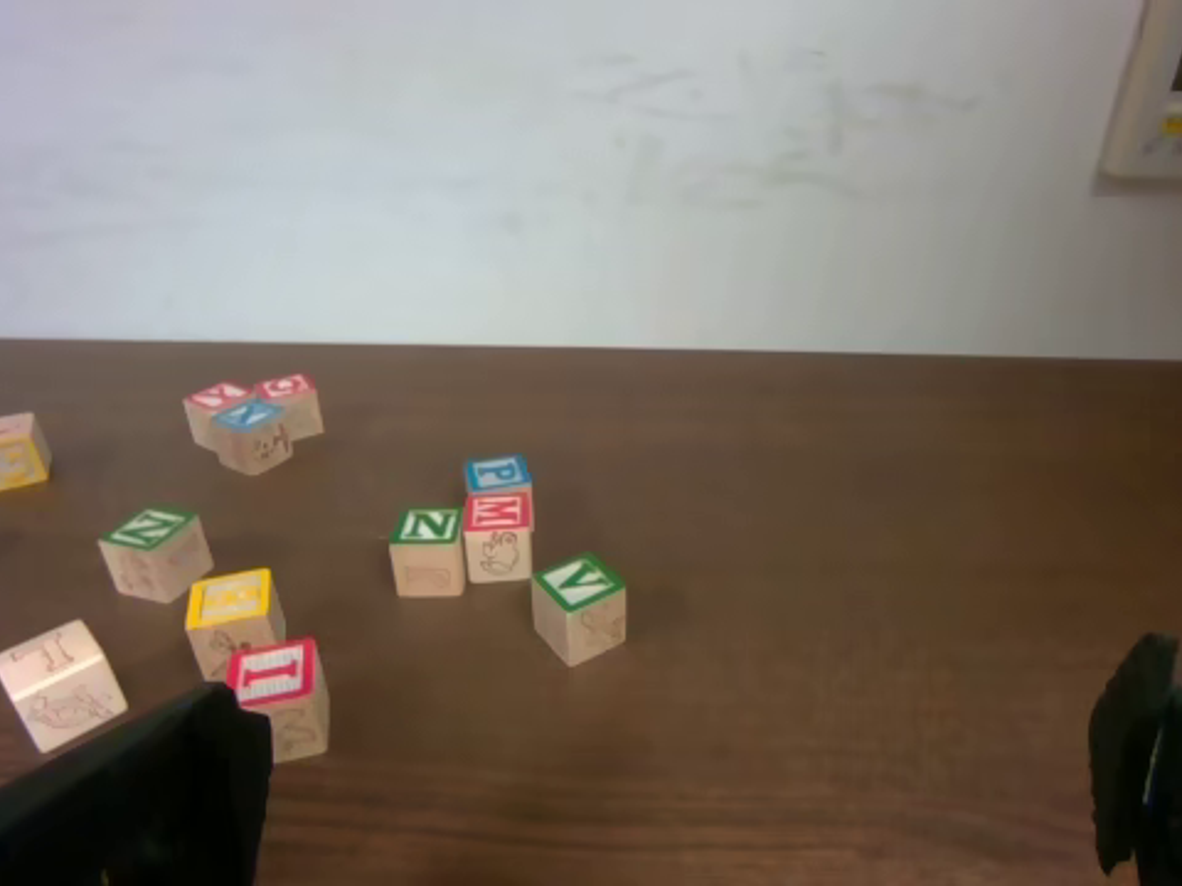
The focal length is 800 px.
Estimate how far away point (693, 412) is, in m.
0.54
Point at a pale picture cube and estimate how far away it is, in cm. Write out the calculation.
Pixel: (156, 550)
Opposite edges: (141, 514), (177, 597)
Size in the image = √((177 - 141)² + (597 - 514)²) = 90 px
Physical size ≈ 4.2 cm
Depth = focal length × physical size / size in the image = 800 × 4.2 / 90 = 37.3 cm
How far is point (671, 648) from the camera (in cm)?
34.6
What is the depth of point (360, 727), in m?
0.30
